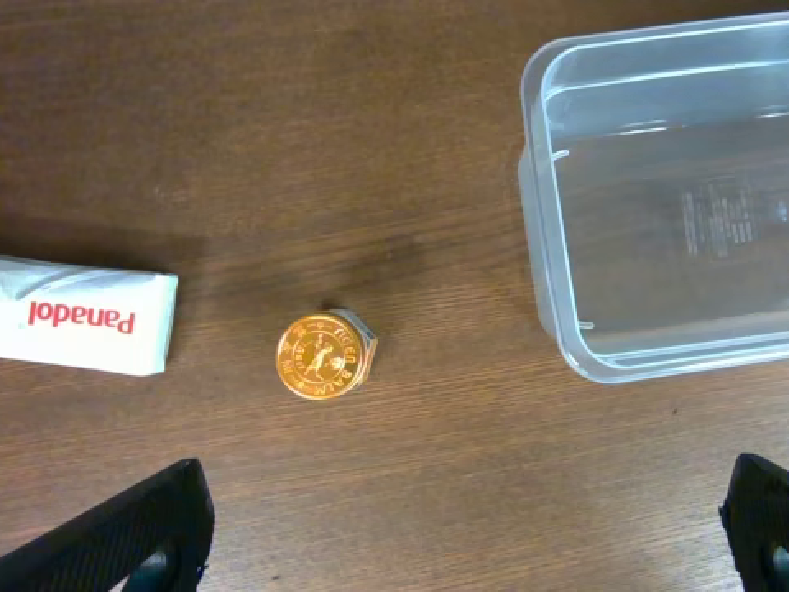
[INFO] wrist-cam gripper alignment to the container at (758, 165): 16.6cm right / 0.6cm up
[INFO] end effector approach offset of the container at (758, 165): 24.0cm
